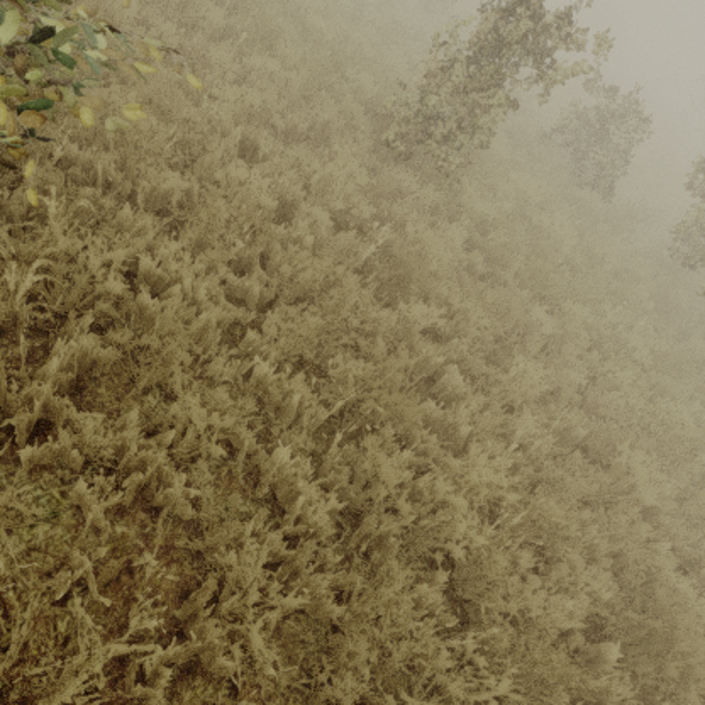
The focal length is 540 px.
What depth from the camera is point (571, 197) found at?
36.8 feet

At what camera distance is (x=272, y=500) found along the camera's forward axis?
379cm

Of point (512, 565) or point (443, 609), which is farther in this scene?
point (512, 565)

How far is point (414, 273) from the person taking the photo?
18.2ft

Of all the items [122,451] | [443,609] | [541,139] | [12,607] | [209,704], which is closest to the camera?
[12,607]

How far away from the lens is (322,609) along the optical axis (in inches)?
132

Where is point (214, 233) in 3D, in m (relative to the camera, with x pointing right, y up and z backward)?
(-1.18, 1.02, -4.44)

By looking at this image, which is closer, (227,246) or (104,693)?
(104,693)

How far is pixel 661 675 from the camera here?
4.45m

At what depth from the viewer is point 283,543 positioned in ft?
10.9

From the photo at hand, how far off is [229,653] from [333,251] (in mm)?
3607

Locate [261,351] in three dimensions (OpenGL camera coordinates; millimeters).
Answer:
(-740, 22, -4336)

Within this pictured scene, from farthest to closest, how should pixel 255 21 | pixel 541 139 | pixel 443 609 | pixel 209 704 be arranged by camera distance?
pixel 541 139 > pixel 255 21 > pixel 443 609 > pixel 209 704

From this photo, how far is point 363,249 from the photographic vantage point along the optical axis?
19.7 ft

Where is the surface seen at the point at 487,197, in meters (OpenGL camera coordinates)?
(2.11, 2.48, -8.56)

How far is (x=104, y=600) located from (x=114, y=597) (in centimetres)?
21

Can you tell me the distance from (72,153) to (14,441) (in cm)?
251

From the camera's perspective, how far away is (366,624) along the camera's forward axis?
3.25m

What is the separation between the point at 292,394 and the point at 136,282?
1.49 meters

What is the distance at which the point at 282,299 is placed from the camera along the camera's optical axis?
4.65 m

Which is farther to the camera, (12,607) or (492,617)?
(492,617)

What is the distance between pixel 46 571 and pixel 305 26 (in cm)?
887

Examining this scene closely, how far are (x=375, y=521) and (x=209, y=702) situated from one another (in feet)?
4.50
